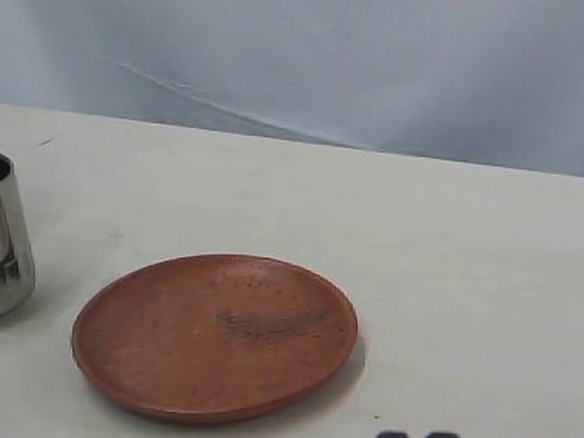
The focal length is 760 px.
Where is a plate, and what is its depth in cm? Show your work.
Location: (213, 336)
Opposite edges: (71, 339), (358, 339)
Size in pixels = 358 - 71 = 287 px
Actual size: about 15.2 cm
Distance from the camera = focal length * actual size / size in pixels = 760 * 15.2 / 287 = 40.3 cm
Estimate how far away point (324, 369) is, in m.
0.405
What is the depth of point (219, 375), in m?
0.401
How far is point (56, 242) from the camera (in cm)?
51.5
